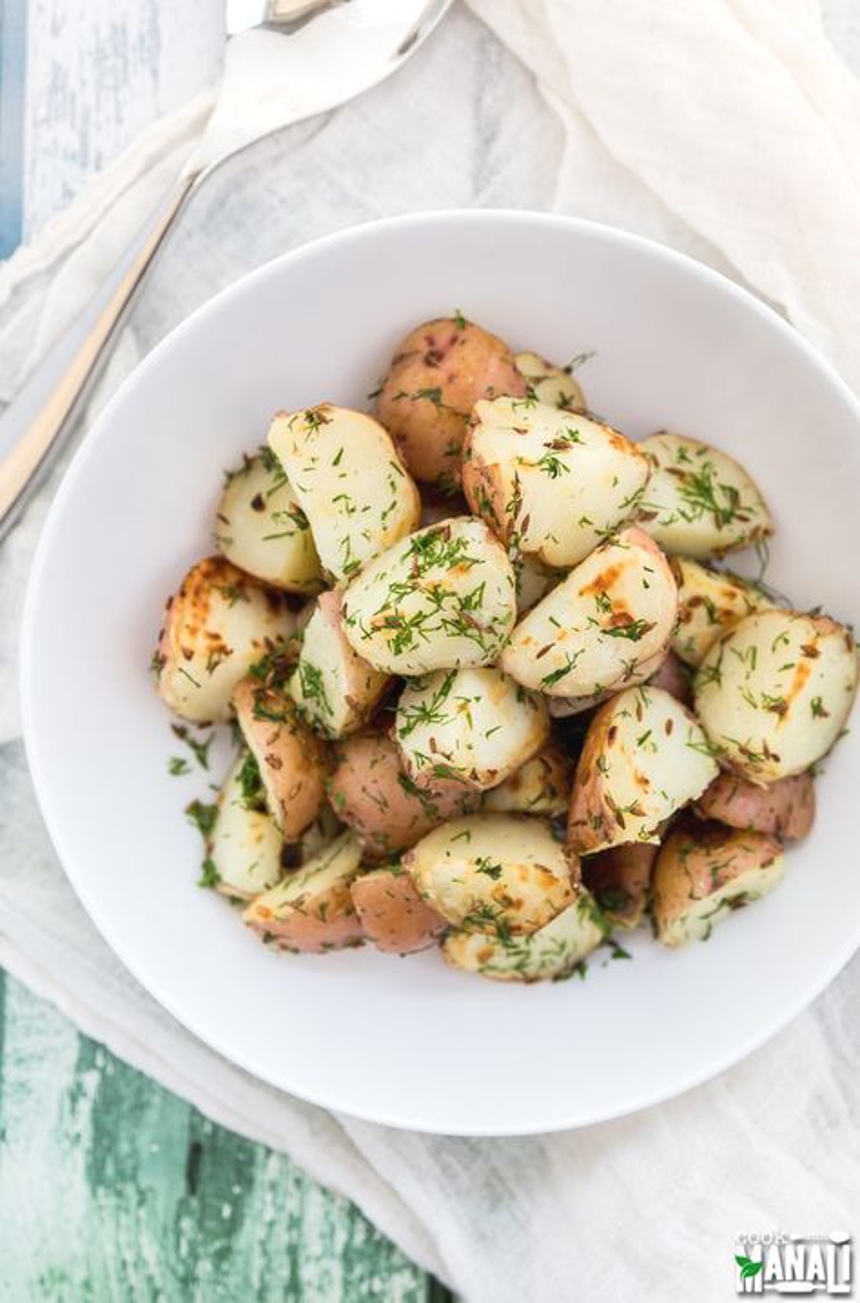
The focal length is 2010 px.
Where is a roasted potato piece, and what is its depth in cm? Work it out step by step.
Pixel: (548, 478)
Edges: (467, 440), (630, 514)
Size in the image = sqrt((630 - 467)^2 + (514 - 440)^2) = 179 px
Physical size ≈ 4.1 cm
Depth = focal length * physical size / size in the image = 2010 * 4.1 / 179 = 46.0 cm
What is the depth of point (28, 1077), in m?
0.565
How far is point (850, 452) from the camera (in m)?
0.491
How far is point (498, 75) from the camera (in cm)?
54.4
